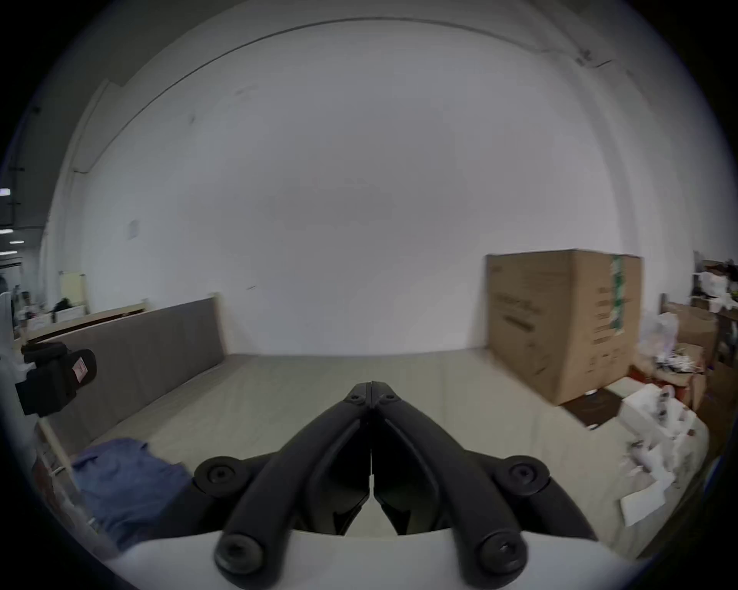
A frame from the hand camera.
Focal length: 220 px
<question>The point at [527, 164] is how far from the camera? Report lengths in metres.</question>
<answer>0.910 metres.</answer>
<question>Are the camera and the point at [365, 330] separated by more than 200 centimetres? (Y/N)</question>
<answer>N.</answer>
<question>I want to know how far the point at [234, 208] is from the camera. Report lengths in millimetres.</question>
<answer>1031 millimetres.</answer>
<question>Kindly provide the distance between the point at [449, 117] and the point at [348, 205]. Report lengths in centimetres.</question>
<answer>79.1 centimetres.</answer>
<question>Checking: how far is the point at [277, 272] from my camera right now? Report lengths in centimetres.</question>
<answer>107.6 centimetres.</answer>
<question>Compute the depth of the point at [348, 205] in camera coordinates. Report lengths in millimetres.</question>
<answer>1010 millimetres.</answer>
